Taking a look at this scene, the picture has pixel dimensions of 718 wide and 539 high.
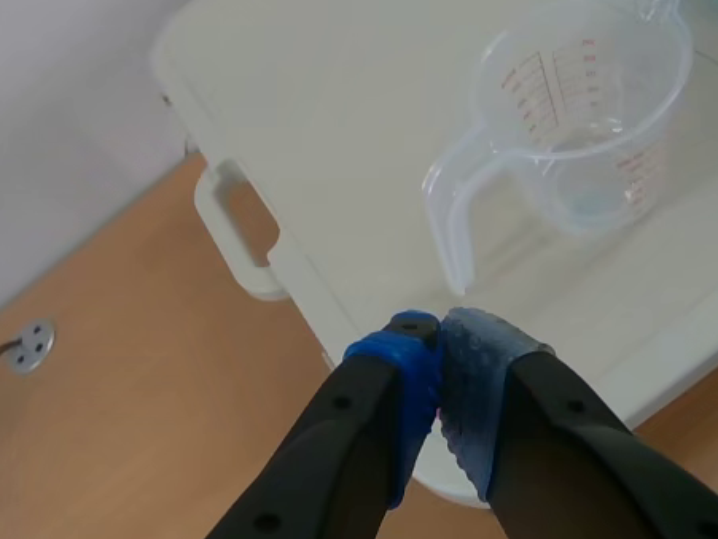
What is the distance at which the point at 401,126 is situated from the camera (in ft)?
1.38

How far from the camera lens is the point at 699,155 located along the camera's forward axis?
1.055 ft

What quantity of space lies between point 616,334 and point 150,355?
549 millimetres

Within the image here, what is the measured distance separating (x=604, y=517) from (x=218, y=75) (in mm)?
515

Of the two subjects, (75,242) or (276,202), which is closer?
(276,202)

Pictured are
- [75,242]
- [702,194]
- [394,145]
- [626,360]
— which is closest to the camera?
[626,360]

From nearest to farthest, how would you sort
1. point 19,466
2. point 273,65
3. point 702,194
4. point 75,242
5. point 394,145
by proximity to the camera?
point 702,194 → point 394,145 → point 273,65 → point 19,466 → point 75,242

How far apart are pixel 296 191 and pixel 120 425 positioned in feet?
1.29

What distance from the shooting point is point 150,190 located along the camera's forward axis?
2.802 feet

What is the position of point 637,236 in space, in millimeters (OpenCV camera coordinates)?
(141, -17, 313)

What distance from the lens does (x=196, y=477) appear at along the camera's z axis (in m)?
0.60

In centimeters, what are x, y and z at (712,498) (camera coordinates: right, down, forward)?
(3.9, 2.6, 6.6)

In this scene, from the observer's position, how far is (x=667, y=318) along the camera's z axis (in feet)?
0.94

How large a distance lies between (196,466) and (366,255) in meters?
0.35

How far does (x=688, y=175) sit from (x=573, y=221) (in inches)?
2.50

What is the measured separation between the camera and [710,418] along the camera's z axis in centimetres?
43.9

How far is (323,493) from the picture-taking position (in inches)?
2.80

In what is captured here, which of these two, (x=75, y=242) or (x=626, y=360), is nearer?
(x=626, y=360)

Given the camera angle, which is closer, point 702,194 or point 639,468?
point 639,468

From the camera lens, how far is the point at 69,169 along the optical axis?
0.80 m

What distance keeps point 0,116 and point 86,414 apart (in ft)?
1.13

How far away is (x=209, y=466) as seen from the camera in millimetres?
604

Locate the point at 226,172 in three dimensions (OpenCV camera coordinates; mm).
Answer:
(-98, -71, 475)
